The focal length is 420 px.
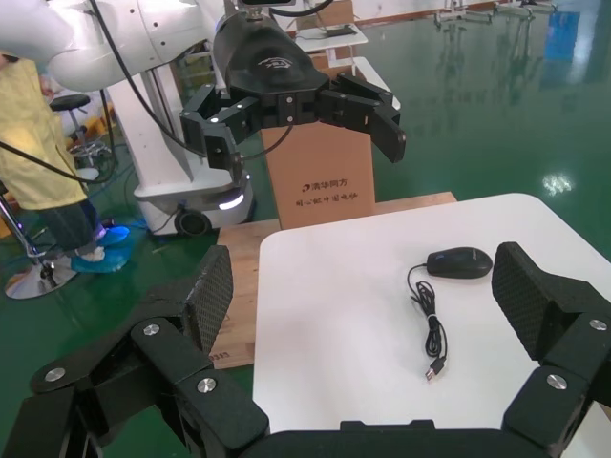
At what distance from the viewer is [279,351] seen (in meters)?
0.59

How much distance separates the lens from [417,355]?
1.802ft

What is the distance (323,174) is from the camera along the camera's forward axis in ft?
5.06

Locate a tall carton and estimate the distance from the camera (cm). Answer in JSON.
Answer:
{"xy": [319, 182], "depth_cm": 156.3}

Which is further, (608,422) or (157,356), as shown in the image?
(608,422)

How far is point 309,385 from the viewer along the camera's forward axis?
53.3 cm

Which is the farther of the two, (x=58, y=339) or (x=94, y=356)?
(x=58, y=339)

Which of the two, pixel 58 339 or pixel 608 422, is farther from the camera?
pixel 58 339

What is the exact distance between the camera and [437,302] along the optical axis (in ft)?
2.05

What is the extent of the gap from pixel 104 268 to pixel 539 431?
248.1 centimetres

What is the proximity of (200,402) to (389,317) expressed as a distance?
0.56 meters

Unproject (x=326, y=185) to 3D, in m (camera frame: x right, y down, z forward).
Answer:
(0.084, -0.163, 1.572)

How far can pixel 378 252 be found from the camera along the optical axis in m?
0.74

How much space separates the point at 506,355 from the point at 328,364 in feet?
0.78

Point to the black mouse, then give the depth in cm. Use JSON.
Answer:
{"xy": [459, 262], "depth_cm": 65.6}

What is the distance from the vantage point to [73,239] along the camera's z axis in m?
2.17

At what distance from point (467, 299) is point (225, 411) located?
0.61 m

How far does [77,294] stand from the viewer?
2.23 metres

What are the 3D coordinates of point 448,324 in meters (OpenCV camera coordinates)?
(0.207, 0.139, 0.587)
